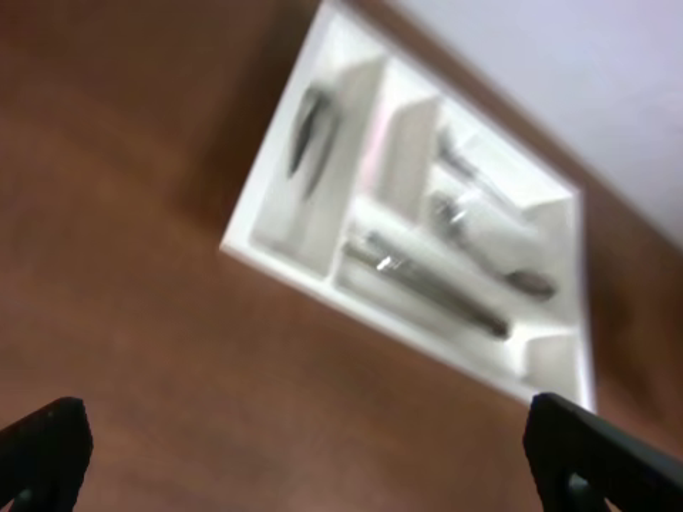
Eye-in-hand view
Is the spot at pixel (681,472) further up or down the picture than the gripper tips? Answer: In the picture, the spot at pixel (681,472) appears further down.
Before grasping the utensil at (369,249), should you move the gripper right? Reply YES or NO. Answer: YES
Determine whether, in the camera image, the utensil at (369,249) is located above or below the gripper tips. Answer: In the camera image, the utensil at (369,249) is above the gripper tips.
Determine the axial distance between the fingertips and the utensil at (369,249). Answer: Moving straight along its axis, the tool tip reaches the level of the utensil at (369,249) after 34.0 cm.
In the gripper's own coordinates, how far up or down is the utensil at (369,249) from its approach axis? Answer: For the arm to point straight at the utensil at (369,249), its up/down shift in the end effector's frame is 12.1 cm down.
